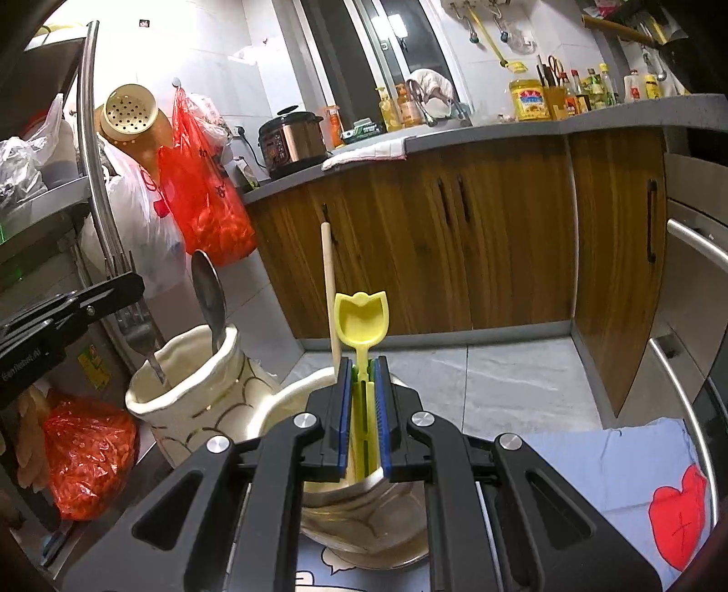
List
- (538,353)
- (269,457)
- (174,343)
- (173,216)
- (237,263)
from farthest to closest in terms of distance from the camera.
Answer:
(237,263), (538,353), (173,216), (174,343), (269,457)

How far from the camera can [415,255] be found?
92.4 centimetres

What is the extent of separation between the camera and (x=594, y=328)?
620 millimetres

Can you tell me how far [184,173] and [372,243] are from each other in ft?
2.158

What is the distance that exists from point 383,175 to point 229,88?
91.4 centimetres

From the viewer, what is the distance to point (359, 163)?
31.81 inches

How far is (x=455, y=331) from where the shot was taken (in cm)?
102.1

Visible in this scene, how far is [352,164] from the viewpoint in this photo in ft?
2.664

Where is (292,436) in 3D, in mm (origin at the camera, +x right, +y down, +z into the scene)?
(-19, 39, 71)

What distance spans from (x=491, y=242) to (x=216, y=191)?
0.898 meters

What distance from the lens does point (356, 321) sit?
5.20 inches

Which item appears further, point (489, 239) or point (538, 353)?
point (538, 353)

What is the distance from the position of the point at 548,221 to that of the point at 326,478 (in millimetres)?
929

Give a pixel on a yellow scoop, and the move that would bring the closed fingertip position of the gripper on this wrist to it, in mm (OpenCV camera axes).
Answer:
(362, 319), offset (0, -27, 3)

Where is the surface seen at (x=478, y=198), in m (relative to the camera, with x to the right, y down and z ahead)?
(0.361, -0.305, 0.763)

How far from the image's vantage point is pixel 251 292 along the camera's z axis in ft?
3.546

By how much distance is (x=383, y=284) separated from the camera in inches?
40.07

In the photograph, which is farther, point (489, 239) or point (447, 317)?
point (447, 317)
